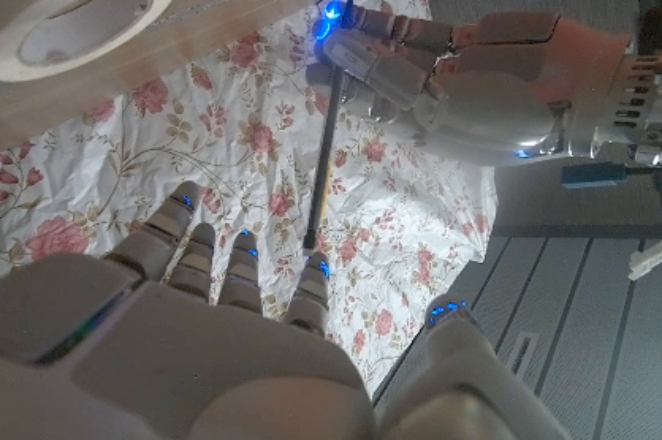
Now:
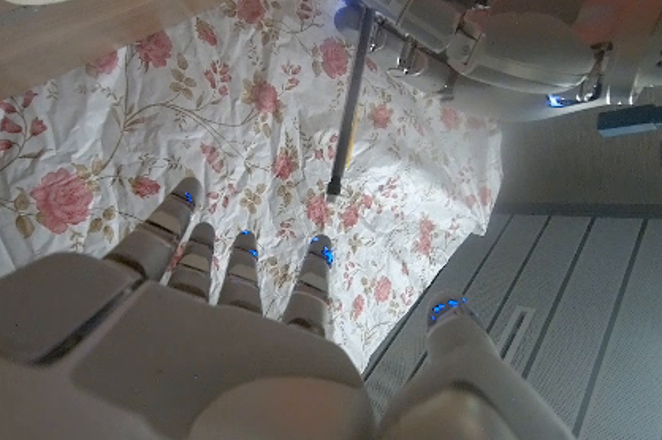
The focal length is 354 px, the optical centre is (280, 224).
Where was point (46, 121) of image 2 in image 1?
[43, 170]
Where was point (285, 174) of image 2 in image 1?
[282, 212]
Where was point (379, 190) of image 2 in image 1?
[376, 223]
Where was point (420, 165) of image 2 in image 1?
[416, 196]
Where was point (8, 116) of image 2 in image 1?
[5, 167]
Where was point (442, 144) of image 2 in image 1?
[436, 174]
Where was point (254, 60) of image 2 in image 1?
[248, 103]
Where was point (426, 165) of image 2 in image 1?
[422, 196]
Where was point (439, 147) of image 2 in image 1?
[433, 178]
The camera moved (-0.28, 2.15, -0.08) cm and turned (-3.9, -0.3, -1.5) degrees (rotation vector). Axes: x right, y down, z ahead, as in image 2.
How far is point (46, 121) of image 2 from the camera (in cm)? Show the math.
In image 1: (43, 170)
Lens distortion: small, but non-square pixels can throw off triangulation
Estimated depth ≈ 50.5 cm
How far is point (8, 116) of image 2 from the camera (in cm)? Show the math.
In image 1: (5, 167)
Lens distortion: small, but non-square pixels can throw off triangulation
Estimated depth ≈ 48.1 cm
